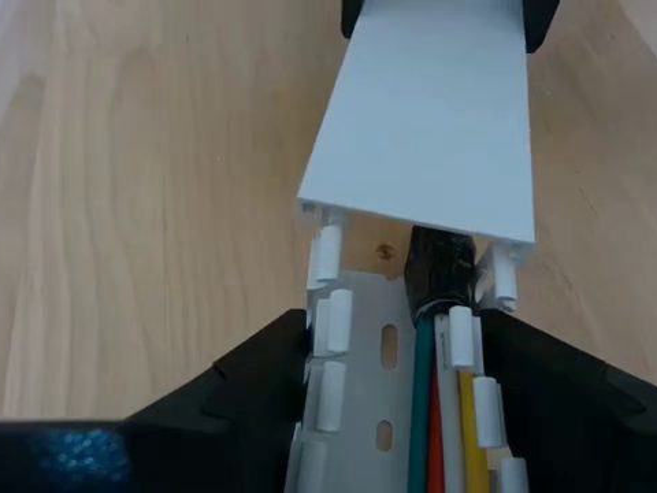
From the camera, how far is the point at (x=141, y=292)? 132 millimetres.
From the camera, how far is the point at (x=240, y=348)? 83 millimetres.
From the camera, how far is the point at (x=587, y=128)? 163 millimetres.
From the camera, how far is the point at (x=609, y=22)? 191 millimetres.
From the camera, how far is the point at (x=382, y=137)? 101 millimetres.
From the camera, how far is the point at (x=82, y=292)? 132 millimetres.
